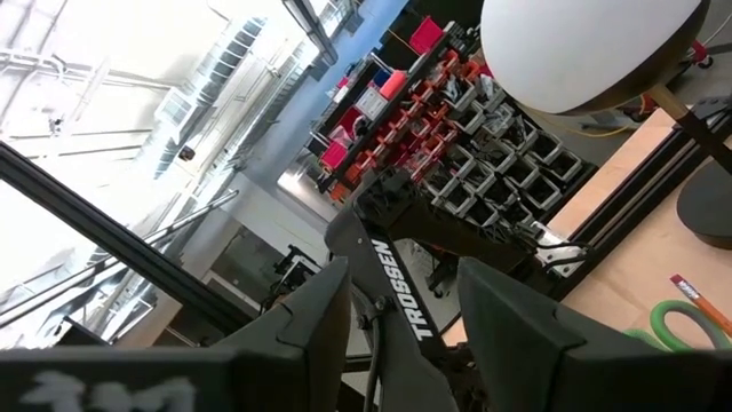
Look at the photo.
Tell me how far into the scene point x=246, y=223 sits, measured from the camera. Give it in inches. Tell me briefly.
Point x=246, y=223 is at a depth of 208.0 in.
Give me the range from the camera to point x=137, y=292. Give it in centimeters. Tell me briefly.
From the lens, point x=137, y=292 is about 472.0 cm away.
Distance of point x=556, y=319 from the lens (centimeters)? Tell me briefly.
Point x=556, y=319 is at a depth of 6.7 cm.
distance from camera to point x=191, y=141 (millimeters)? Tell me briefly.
In this image, the depth of point x=191, y=141 is roughly 4267 mm.
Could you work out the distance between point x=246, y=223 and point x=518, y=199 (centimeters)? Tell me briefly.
As the crow flies, point x=246, y=223 to point x=518, y=199 is 411.8 cm.
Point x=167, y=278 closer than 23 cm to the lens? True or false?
false
